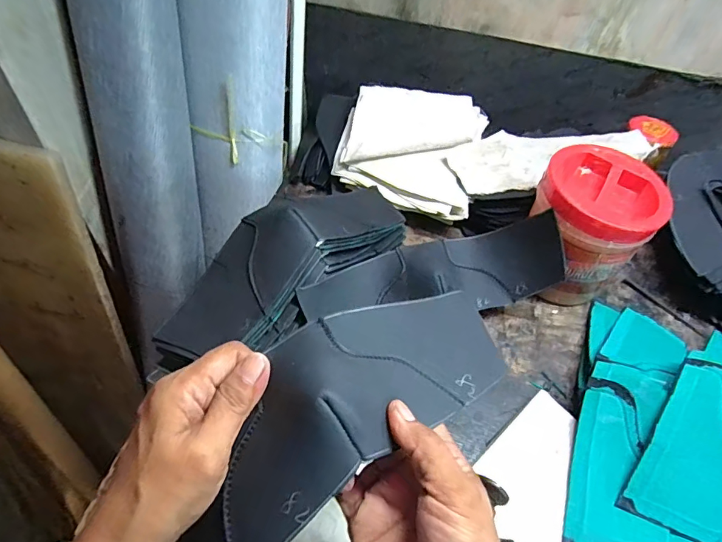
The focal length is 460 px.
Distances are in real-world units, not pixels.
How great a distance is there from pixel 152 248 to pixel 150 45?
0.767 feet

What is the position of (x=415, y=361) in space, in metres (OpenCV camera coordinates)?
(0.035, 0.057, 0.294)

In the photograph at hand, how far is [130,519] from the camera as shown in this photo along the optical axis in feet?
0.694

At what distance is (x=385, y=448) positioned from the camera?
0.245 m

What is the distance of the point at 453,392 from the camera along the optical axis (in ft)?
0.957

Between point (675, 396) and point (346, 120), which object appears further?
point (346, 120)

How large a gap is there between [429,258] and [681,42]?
439 millimetres

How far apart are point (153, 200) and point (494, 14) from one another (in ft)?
1.665

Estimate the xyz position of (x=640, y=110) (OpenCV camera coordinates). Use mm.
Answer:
(393, -226, 649)

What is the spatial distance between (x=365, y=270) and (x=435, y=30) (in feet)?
1.298

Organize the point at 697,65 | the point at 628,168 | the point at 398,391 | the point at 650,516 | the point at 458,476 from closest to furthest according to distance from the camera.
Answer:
the point at 458,476 → the point at 398,391 → the point at 650,516 → the point at 628,168 → the point at 697,65

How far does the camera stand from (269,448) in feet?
0.796

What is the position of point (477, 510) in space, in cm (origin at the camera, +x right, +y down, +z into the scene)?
(5.5, 11.2, 21.7)

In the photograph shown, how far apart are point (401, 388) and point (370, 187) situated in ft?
1.179

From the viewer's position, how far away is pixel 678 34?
57.7 cm

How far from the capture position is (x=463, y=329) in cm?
33.5

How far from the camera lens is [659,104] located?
634 millimetres

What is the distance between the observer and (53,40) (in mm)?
456

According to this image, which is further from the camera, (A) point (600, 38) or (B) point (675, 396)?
(A) point (600, 38)

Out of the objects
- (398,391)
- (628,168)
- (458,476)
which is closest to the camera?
(458,476)

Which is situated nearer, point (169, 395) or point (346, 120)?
point (169, 395)

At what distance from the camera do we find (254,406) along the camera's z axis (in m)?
0.250

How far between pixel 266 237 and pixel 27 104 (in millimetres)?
267
